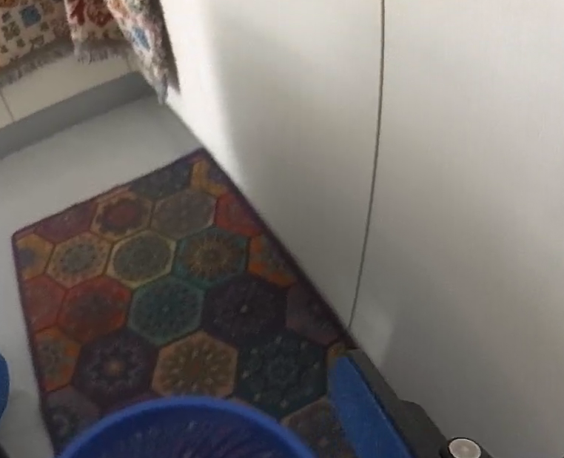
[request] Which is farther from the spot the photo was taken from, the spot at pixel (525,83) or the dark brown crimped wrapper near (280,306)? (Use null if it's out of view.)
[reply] null
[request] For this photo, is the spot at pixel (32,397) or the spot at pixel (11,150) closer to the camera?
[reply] spot at pixel (32,397)
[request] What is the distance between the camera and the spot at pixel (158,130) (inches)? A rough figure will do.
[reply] 41
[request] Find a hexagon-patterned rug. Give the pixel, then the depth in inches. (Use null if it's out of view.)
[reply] (171,289), 29 inches
